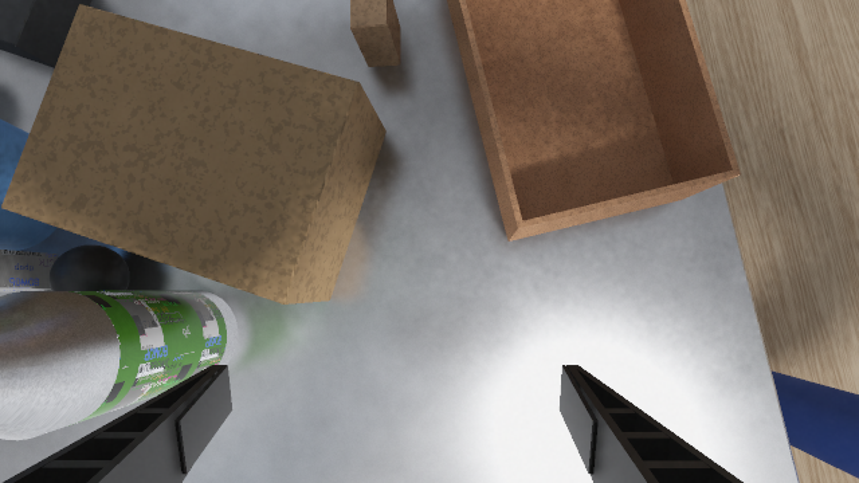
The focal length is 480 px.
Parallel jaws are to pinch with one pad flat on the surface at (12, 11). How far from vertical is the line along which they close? 0 degrees.
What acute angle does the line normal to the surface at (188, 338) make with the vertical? 90 degrees.
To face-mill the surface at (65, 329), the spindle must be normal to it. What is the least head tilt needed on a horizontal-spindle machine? 25 degrees.
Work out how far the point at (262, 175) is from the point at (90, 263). 5.5in.
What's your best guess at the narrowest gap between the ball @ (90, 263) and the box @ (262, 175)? 0.4in.
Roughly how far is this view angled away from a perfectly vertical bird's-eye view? 8 degrees.
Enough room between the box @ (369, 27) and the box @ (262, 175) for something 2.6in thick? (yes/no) No.
